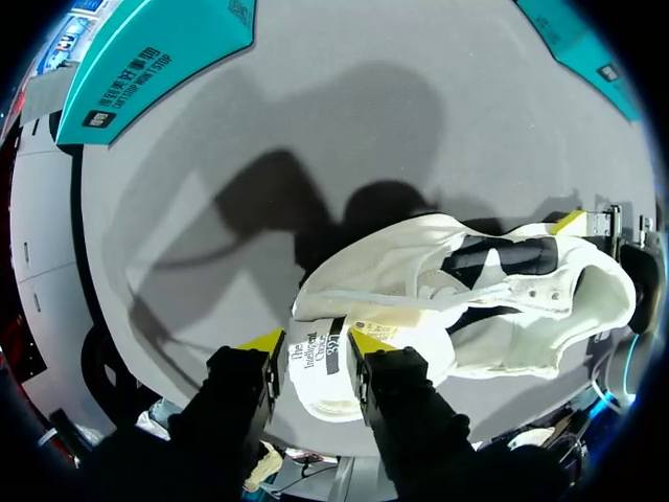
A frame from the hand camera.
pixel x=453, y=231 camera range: 153 mm.
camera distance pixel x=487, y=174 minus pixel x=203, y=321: -103 mm.
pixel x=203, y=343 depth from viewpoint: 259 mm.
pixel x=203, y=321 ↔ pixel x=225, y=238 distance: 125 mm.
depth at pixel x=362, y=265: 157 mm.
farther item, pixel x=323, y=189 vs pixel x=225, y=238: Pixel x=225, y=238.
